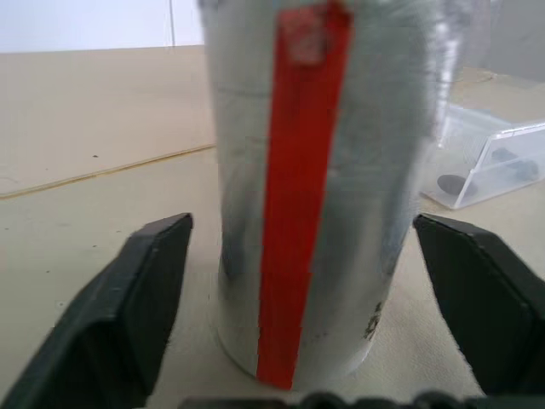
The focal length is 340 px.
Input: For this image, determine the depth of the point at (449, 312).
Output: Its depth is about 8.3cm.
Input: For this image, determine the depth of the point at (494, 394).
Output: Its depth is about 6.6cm.
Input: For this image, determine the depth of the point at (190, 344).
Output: Its depth is about 9.7cm.
